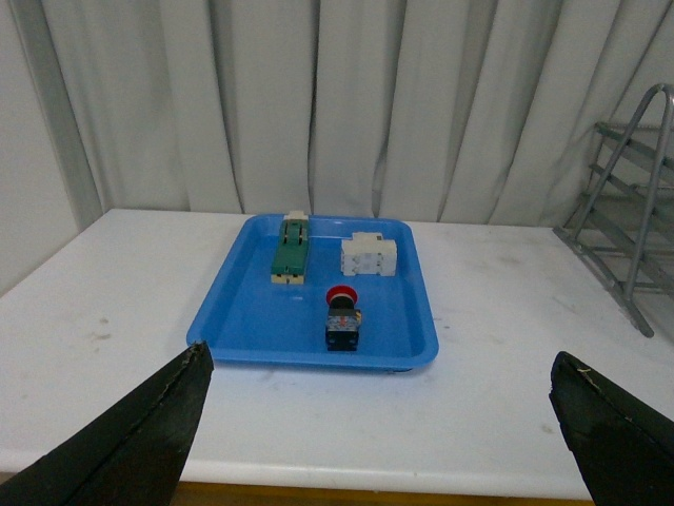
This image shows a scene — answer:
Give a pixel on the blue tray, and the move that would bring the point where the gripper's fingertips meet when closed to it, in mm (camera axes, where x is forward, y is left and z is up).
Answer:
(242, 322), offset (400, 121, -53)

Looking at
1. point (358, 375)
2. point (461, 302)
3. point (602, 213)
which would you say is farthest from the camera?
point (602, 213)

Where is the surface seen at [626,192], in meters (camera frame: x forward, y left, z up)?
(0.576, -0.400, 0.092)

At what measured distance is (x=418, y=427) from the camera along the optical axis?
0.38m

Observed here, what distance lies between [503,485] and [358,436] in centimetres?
12.5

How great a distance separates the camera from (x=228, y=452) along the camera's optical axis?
1.171 ft

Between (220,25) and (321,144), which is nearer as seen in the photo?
(220,25)

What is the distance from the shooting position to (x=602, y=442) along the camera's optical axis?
82mm

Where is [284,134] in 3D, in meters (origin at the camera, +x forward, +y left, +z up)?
(0.649, 0.080, 0.193)

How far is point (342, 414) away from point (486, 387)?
150 mm

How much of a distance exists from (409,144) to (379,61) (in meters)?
0.13

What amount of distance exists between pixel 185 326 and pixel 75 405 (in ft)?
0.44

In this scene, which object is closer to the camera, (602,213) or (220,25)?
(220,25)

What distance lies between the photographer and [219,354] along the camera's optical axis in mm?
414

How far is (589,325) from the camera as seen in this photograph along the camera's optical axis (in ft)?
1.68

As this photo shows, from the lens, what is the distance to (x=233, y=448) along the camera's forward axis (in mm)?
360

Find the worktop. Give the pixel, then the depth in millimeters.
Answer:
[506, 348], 474 millimeters

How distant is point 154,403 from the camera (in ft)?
0.25

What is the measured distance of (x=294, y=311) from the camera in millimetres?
521
